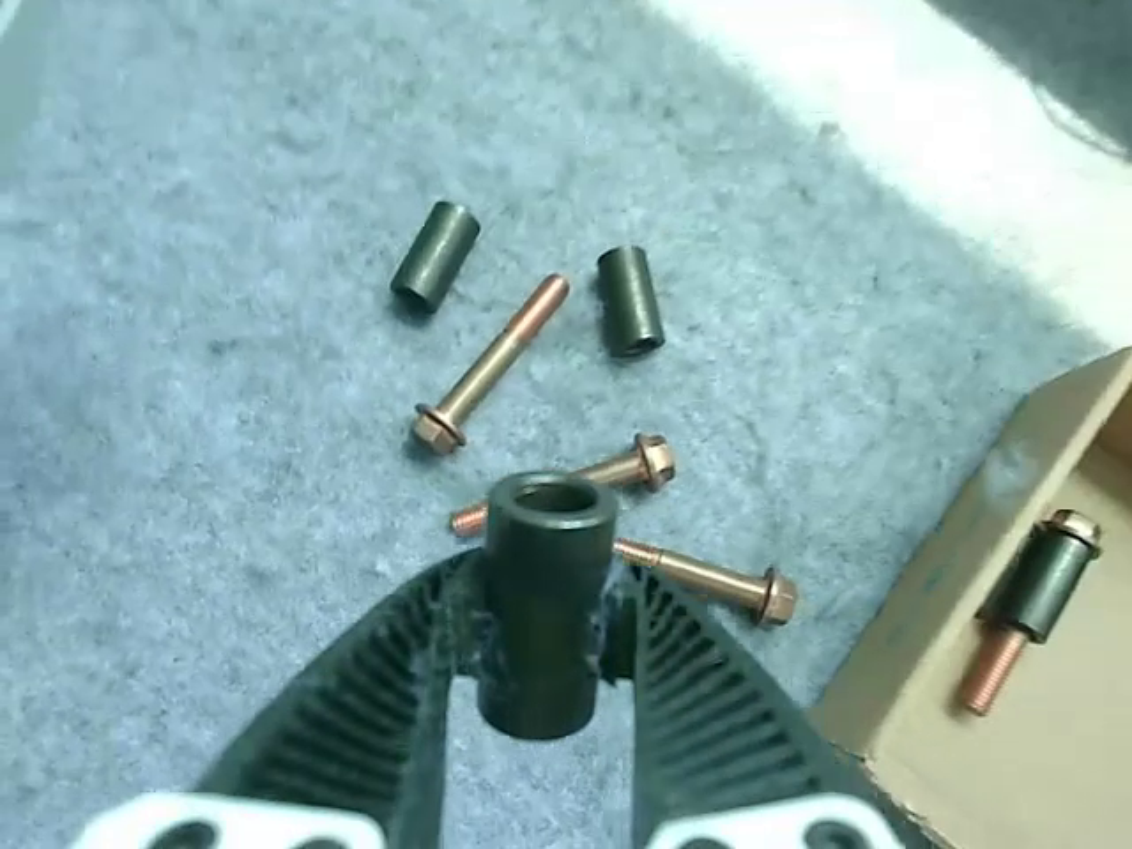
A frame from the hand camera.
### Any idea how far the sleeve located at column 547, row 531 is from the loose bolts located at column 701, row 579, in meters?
~0.162 meters

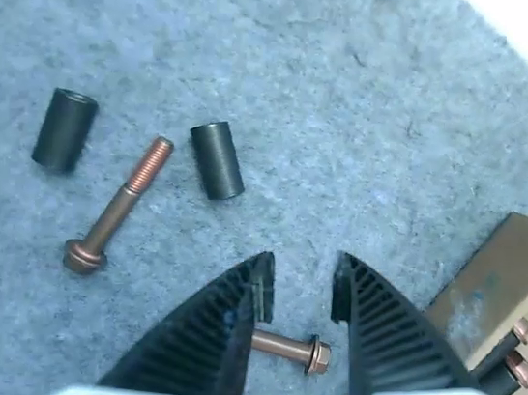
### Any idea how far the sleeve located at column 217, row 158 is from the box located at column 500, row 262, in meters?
~0.141 meters

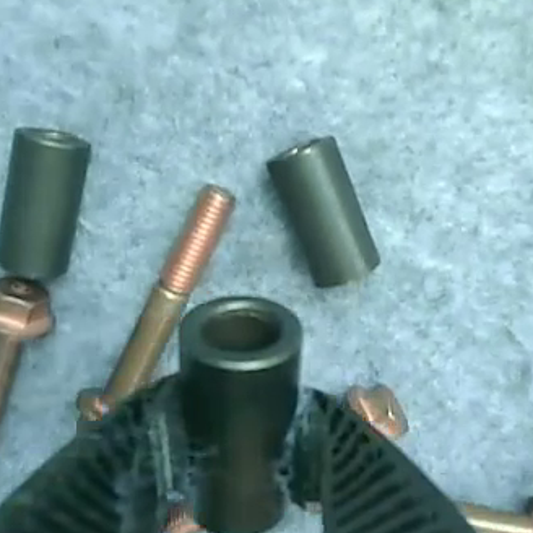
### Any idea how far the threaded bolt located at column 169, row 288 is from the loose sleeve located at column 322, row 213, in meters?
~0.044 meters

